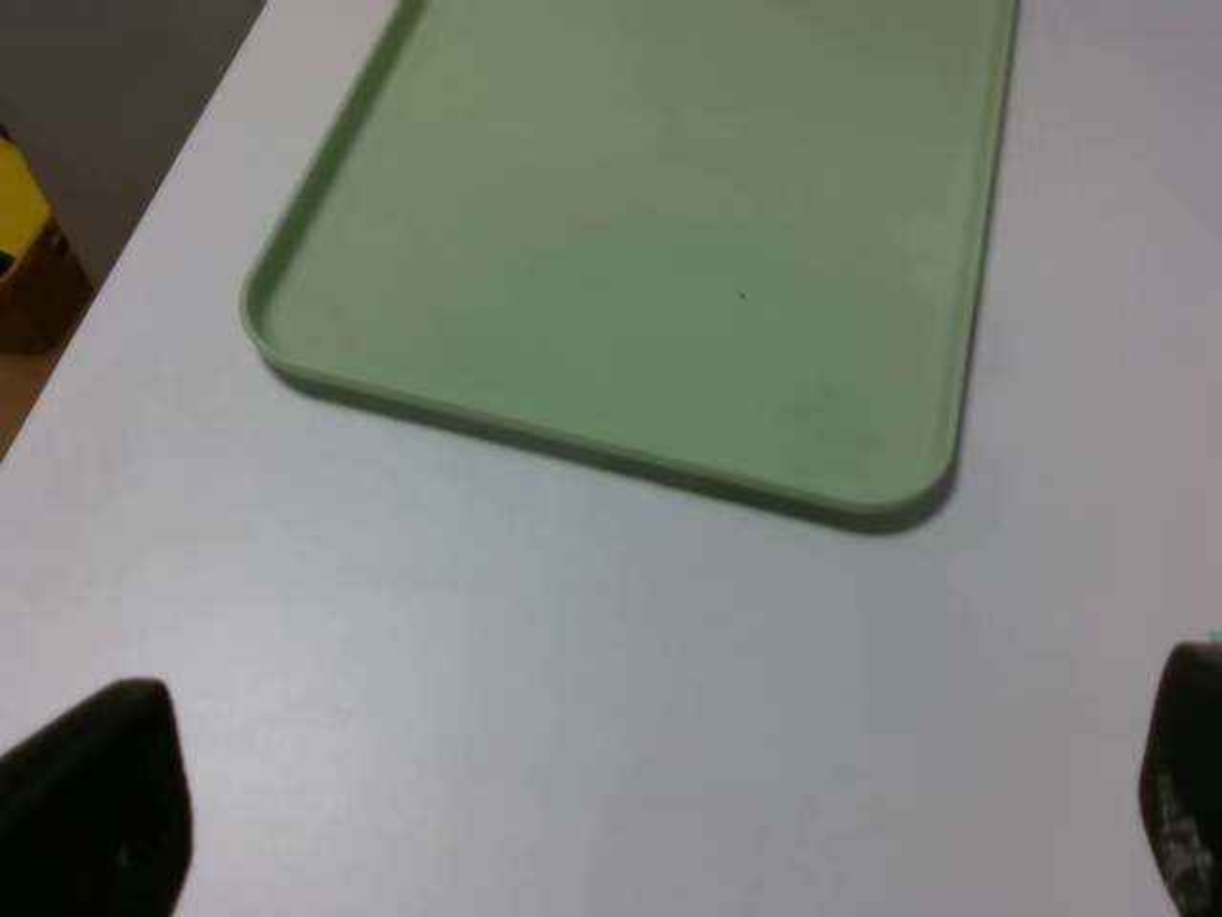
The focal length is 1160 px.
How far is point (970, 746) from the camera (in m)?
0.36
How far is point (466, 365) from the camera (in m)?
0.43
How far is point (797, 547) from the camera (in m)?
0.40
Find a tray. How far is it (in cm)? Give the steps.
Location: (650, 211)
Edge pixels: (307, 177), (980, 271)
Apparent size = √((980 − 307)² + (271 − 177)²) = 680 px
Actual size ≈ 27.0 cm
Depth = focal length × actual size ÷ apparent size = 1160 × 27.0 ÷ 680 = 46.1 cm
